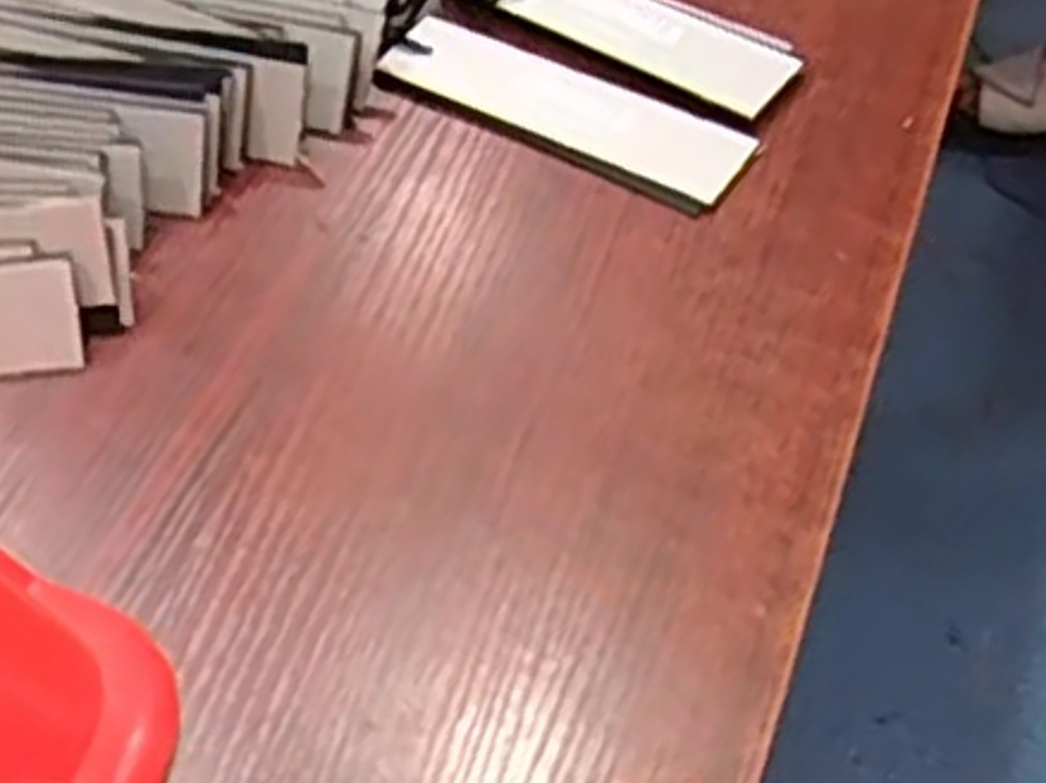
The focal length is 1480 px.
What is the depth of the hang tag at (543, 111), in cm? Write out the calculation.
Edges: (396, 45), (739, 176)
True size ≈ 11.9 cm
Size in the image = √((739 - 396)² + (176 - 45)²) = 367 px
Depth = focal length × true size / size in the image = 1480 × 11.9 / 367 = 48.0 cm
